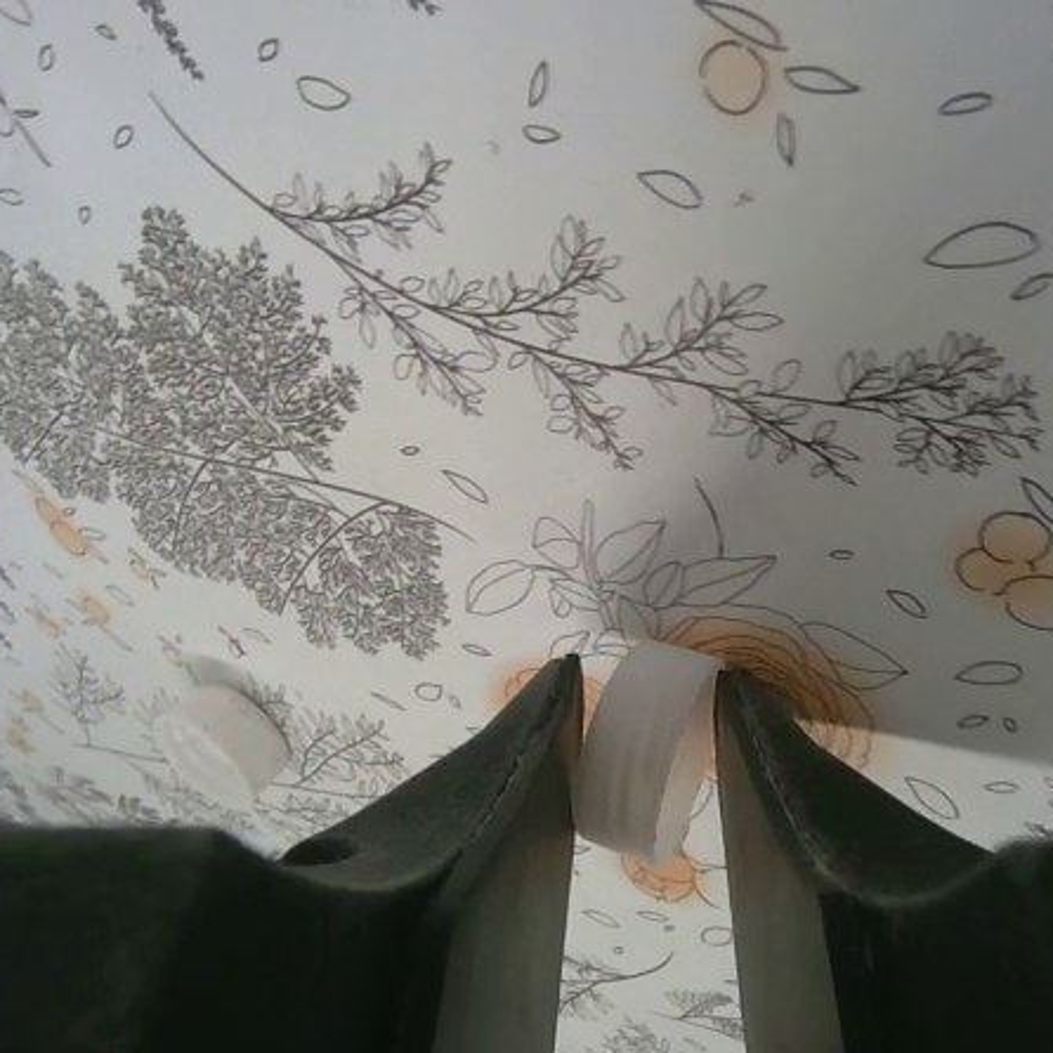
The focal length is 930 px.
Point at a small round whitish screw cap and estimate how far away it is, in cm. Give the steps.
Pixel: (216, 737)
Edge pixels: (180, 702), (263, 785)
Span in pixels = sqrt((263 - 180)^2 + (785 - 702)^2) = 117 px
Physical span: about 2.9 cm
Distance = focal length * physical span / span in pixels = 930 * 2.9 / 117 = 23.1 cm
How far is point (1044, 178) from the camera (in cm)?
9.1
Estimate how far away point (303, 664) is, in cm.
20.8
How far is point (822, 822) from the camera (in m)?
0.08
